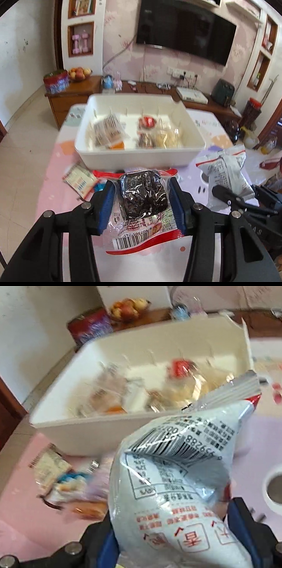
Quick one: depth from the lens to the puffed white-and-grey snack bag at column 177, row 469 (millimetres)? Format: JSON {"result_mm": 92}
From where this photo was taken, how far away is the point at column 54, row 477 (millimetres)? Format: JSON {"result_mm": 340}
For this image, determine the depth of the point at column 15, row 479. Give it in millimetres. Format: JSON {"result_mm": 398}
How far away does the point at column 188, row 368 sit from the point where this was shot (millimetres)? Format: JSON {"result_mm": 381}
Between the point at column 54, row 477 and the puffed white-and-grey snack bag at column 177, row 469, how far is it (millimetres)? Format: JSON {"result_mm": 295}
